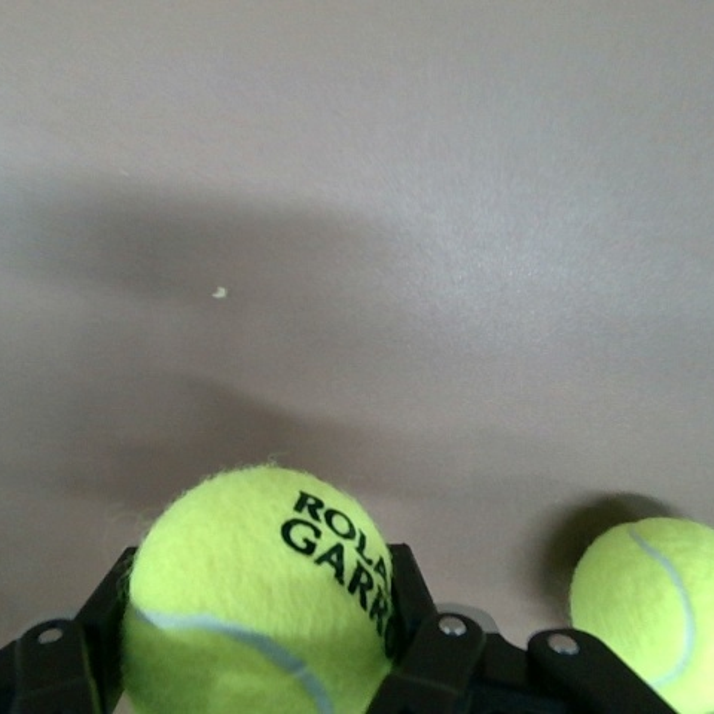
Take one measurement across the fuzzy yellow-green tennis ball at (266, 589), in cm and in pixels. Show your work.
Actual span ~ 5.4 cm
Edges: (130, 589), (390, 589)
Span in the image = 390 - 130 = 260 px
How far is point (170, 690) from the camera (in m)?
0.107
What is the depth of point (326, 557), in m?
0.116
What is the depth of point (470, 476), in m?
0.234
